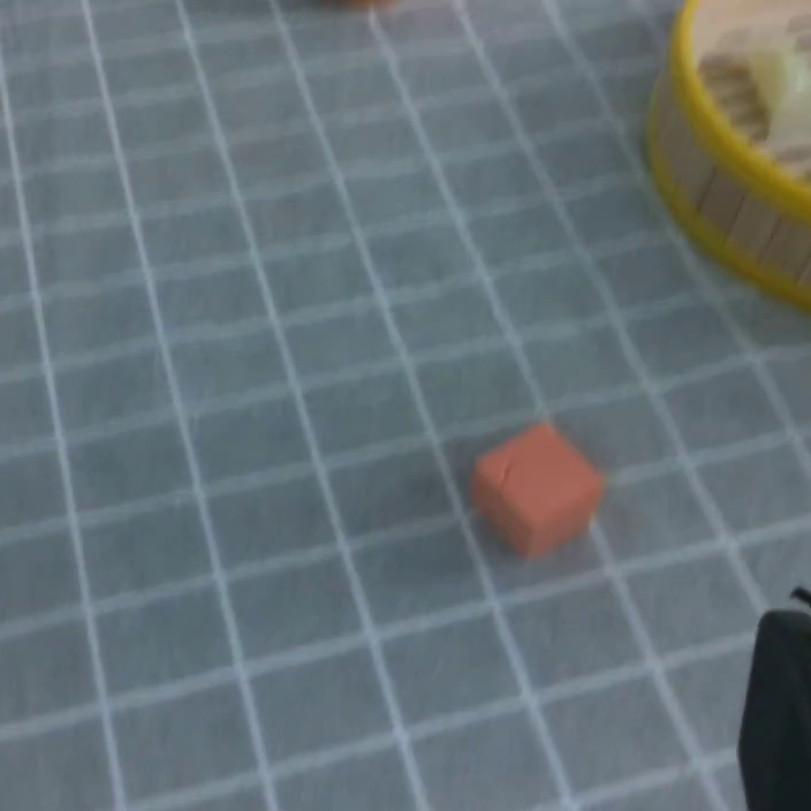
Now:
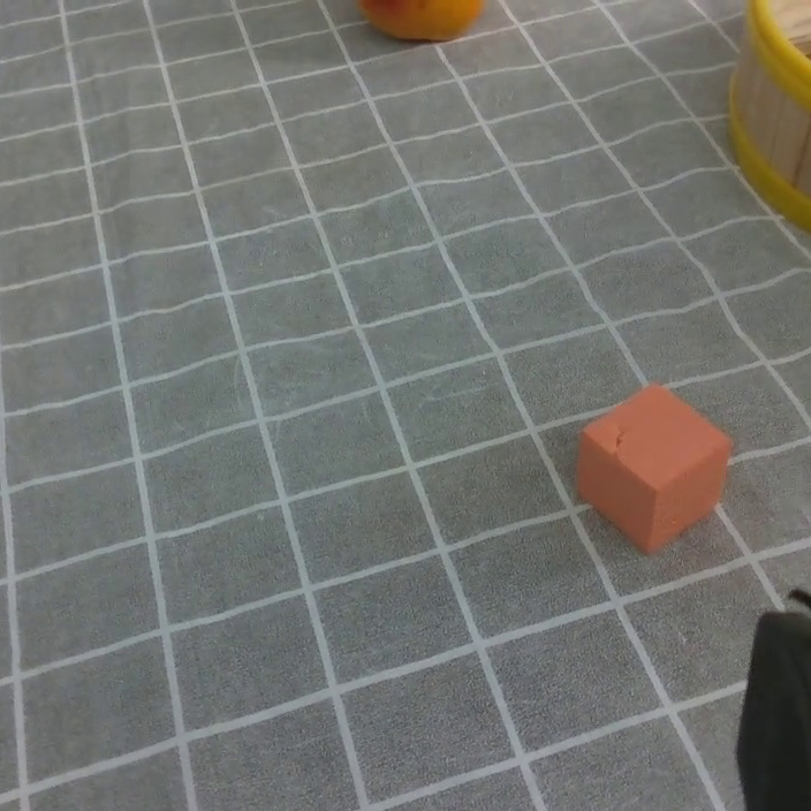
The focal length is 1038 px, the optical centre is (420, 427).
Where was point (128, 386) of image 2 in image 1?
[50, 363]
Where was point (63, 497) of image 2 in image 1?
out of view
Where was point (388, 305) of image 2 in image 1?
[305, 299]
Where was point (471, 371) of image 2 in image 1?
[381, 375]
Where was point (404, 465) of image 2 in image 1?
[313, 464]
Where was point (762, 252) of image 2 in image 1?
[659, 272]
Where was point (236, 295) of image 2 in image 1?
[157, 276]
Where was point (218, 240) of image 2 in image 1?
[140, 216]
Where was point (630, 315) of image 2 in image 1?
[533, 328]
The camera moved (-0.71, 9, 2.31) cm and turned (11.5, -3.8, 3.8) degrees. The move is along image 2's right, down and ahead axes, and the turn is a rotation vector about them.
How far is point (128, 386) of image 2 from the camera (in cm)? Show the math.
Match in image 1: (50, 363)
Lens distortion: small
Without the rotation = (50, 363) rotated by (-11.5, 3.8, -3.8) degrees = (126, 594)
Shift in y = 594 - 386 = 208 px
Pixels from centre = 594 - 427 = 167 px
Depth = (focal length · move down - pixels from centre · move ahead) / shift = (1038 · 9 - 167 · 2.31) / 208 = (9342 - 385.77) / 208 = 8956.23 / 208 = 43.1 cm
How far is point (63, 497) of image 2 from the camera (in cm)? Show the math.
Match in image 1: out of view, so can't triangulate
Depth ≈ 38.6 cm
